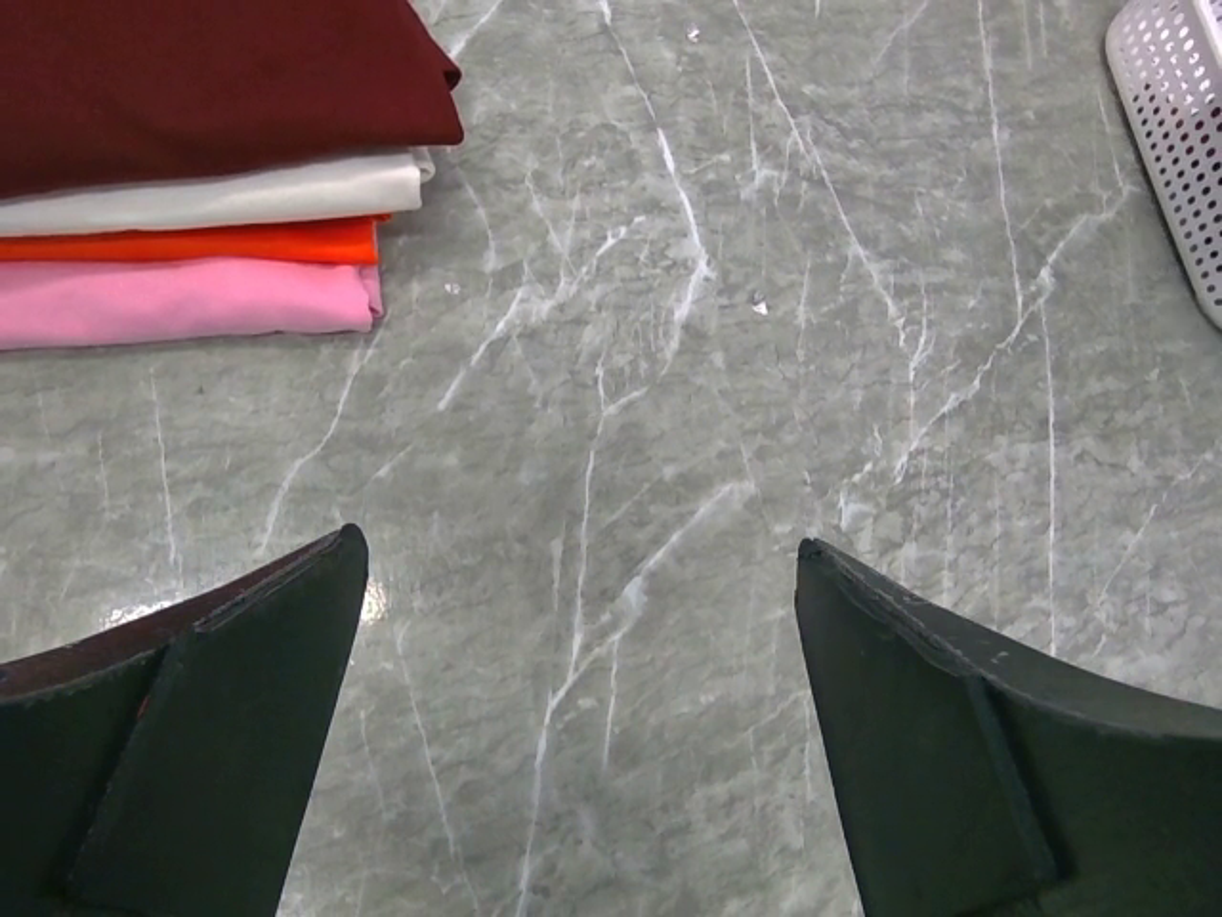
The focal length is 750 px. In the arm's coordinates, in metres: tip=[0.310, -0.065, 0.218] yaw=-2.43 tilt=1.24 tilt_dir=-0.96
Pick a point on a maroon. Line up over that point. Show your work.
Maroon: pixel (212, 86)
Spot straight below the gripper: (463, 650)
Gap right in the picture ~ -0.117 m
Gap up in the picture ~ 0.183 m
Picture right, in the arm's axes = (cos(yaw), sin(yaw)) = (cos(-2.43), sin(-2.43)) = (-0.757, -0.653)
Picture up, in the arm's axes = (-sin(yaw), cos(yaw)) = (0.653, -0.757)
Move = gap right * picture right + gap up * picture up = -0.117 * (-0.757, -0.653) + 0.183 * (0.653, -0.757) = (0.208, -0.062) m
Target = tip + move = (0.310, -0.065) + (0.208, -0.062) = (0.518, -0.127) m
Length of the move = sqrt(0.208**2 + (-0.062)**2) = 0.217 m
Lined up to begin with (within 0.02 m)? 0.217 >= 0.02, so no
